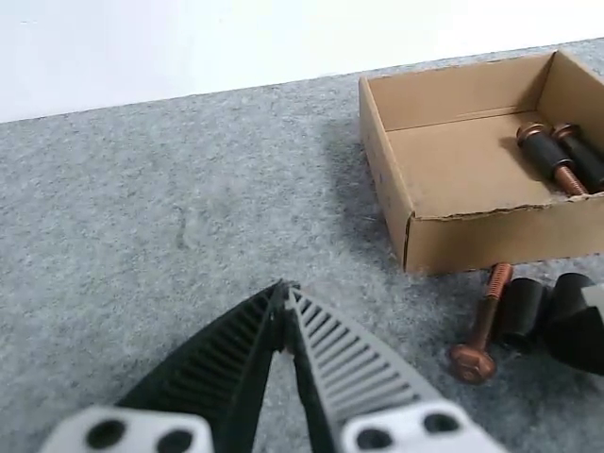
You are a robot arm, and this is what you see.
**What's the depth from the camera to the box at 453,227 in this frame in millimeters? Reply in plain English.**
The camera sees the box at 453,227 at a depth of 213 mm.

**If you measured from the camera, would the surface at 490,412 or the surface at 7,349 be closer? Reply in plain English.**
Between the surface at 490,412 and the surface at 7,349, the one more in the foreground is the surface at 490,412.

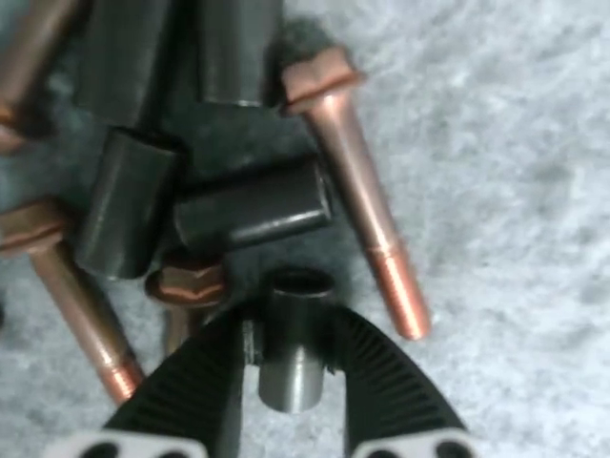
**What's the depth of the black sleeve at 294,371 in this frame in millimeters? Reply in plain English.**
The camera sees the black sleeve at 294,371 at a depth of 116 mm.

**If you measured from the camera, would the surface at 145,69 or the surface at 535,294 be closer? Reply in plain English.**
Between the surface at 145,69 and the surface at 535,294, the one more in the foreground is the surface at 145,69.

